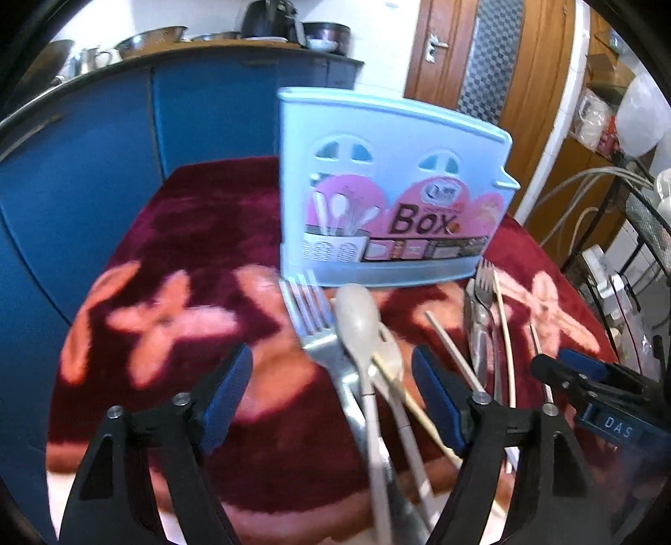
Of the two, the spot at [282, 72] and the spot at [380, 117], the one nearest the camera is the spot at [380, 117].
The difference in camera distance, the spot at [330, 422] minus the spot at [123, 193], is -27.1 centimetres.
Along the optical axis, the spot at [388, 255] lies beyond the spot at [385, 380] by 5.4 centimetres.
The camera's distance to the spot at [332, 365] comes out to 14.3 centimetres.
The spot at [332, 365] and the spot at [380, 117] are 14.4 centimetres apart.
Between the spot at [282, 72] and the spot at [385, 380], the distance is 96.4 centimetres.
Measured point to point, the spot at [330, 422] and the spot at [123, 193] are 59.7 centimetres apart.
